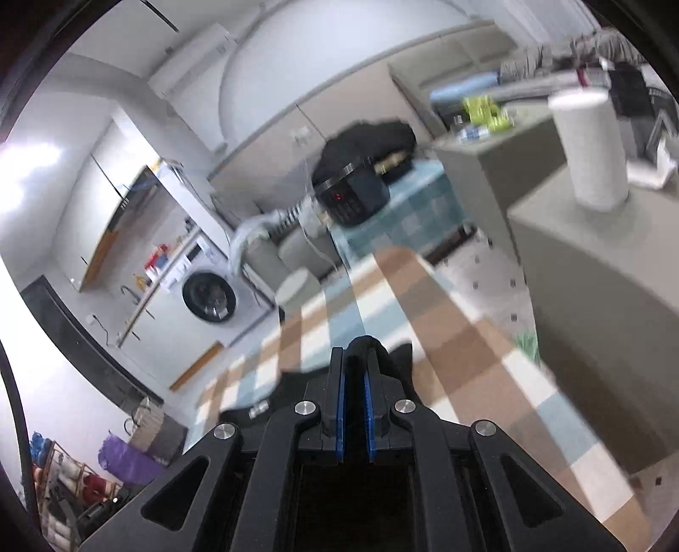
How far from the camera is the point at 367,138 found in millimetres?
1562

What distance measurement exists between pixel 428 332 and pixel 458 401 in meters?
0.112

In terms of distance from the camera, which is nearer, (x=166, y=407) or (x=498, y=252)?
(x=498, y=252)

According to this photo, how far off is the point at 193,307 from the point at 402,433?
2.341 meters

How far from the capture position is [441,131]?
2250 mm

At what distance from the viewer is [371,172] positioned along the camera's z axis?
1.024m

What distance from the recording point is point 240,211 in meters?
1.922

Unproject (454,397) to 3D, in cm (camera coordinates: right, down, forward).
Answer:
(10.8, 10.8, 23.9)

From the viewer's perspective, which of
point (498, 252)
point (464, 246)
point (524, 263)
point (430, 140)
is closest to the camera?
point (524, 263)

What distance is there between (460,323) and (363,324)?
6.76 inches

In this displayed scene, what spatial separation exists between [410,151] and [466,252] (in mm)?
702

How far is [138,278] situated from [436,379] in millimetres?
3207

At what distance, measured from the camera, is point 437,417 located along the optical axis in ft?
0.233

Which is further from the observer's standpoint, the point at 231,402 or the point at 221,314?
the point at 221,314

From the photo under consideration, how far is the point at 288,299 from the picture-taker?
1569mm

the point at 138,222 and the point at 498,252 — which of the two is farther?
the point at 138,222

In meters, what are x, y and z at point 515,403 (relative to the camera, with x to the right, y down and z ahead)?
(0.154, 0.102, 0.190)

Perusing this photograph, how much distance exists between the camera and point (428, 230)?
1103mm

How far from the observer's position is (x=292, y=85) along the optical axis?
6.298ft

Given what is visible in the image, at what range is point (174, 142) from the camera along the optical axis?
1.676 m

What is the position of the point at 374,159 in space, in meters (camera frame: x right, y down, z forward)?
(0.156, -0.852, 1.484)

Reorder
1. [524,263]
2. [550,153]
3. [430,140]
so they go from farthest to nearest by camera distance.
[430,140] → [550,153] → [524,263]

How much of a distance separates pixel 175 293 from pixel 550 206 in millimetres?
2458
